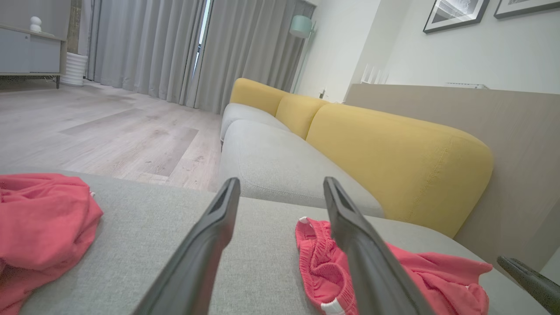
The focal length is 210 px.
the point at (337, 71) range from camera (metres) = 2.12
measured depth of the point at (414, 208) (metres) = 0.74
the point at (101, 127) observed depth (metres) = 1.50
camera range to the point at (369, 53) (metres) = 1.80
range the point at (414, 208) to the point at (68, 85) (metres) = 3.43
distance camera to the point at (73, 271) (metres) = 0.19
estimated depth of the point at (46, 248) (metres) = 0.16
the point at (68, 85) depth estimate (metres) = 2.29
